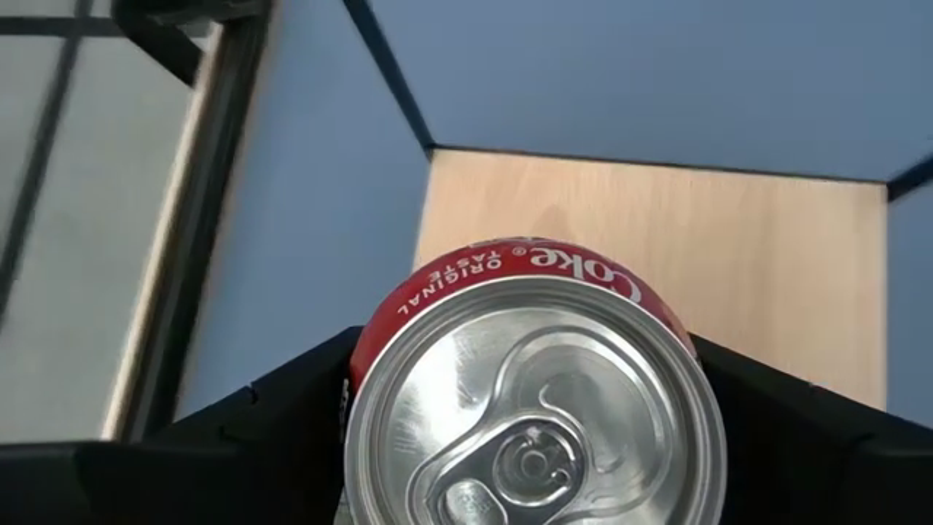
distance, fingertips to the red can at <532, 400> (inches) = 1.4
